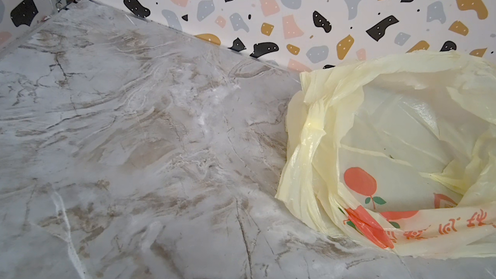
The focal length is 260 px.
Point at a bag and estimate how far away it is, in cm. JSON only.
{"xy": [425, 147], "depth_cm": 43.5}
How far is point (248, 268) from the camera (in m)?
0.245
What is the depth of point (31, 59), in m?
0.331
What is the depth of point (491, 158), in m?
0.347
